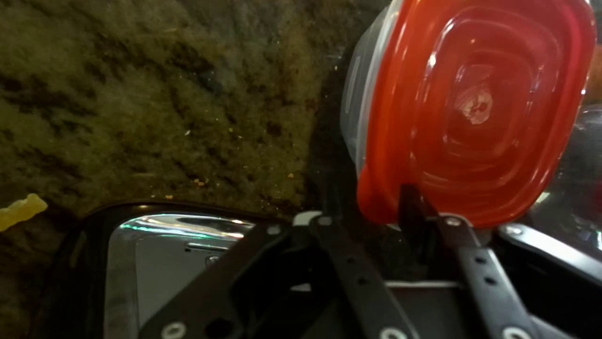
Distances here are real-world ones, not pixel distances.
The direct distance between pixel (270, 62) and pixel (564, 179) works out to 14.2in.
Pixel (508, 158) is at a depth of 7.3in.
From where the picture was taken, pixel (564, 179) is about 15.3in away.
